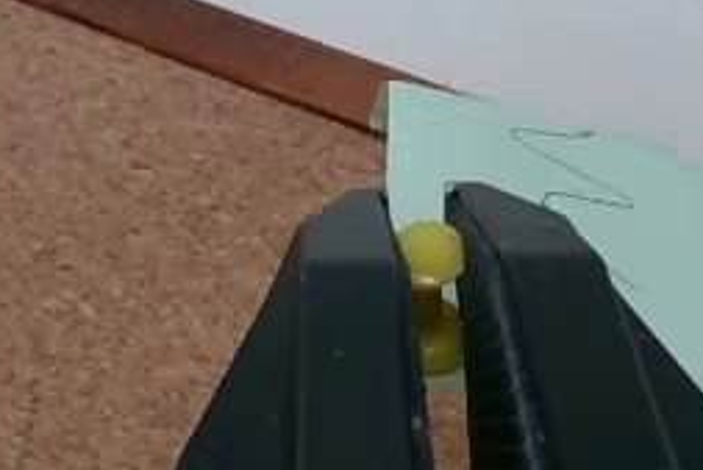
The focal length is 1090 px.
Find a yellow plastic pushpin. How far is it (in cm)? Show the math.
Location: (429, 243)
Opposite edges: (432, 223), (432, 374)
Size in pixels = 374 - 223 = 151 px
Actual size ≈ 1.3 cm
Depth = focal length * actual size / size in pixels = 1090 * 1.3 / 151 = 9.4 cm
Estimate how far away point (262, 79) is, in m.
0.213
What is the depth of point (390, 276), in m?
0.078
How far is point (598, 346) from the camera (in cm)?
7.2
